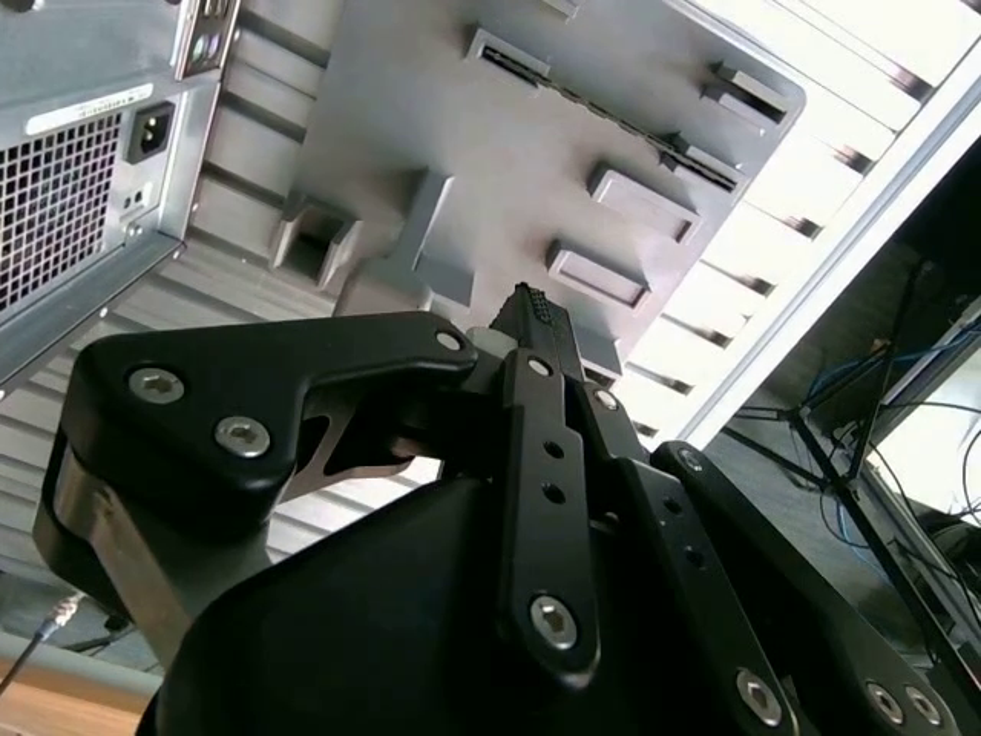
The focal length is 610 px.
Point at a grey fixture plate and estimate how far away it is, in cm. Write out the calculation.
Position in the image: (406, 106)
Edge pixels: (320, 91), (727, 213)
Size in pixels = √((727 - 320)² + (213 - 91)²) = 425 px
True size ≈ 21.9 cm
Depth = focal length · true size / size in pixels = 610 · 21.9 / 425 = 31.4 cm
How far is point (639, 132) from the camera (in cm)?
30.0
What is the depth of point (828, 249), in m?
0.34
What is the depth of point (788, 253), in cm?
34.0
